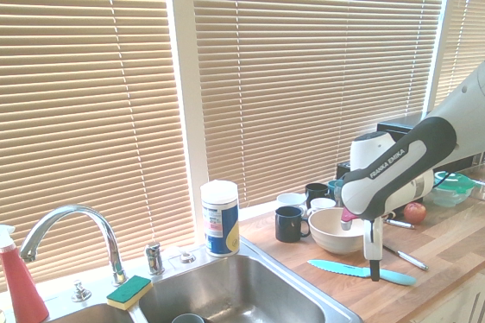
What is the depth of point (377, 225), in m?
0.725
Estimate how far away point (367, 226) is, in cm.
73.2
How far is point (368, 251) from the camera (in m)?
0.733
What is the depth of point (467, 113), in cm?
44.8
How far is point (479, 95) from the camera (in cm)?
43.2
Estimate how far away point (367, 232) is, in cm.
72.4
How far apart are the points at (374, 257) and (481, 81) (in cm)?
40.6
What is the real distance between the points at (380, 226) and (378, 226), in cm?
0.5
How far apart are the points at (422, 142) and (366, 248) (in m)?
0.303
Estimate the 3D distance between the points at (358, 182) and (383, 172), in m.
0.059
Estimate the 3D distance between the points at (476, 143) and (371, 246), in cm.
31.9
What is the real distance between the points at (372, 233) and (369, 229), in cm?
1.0
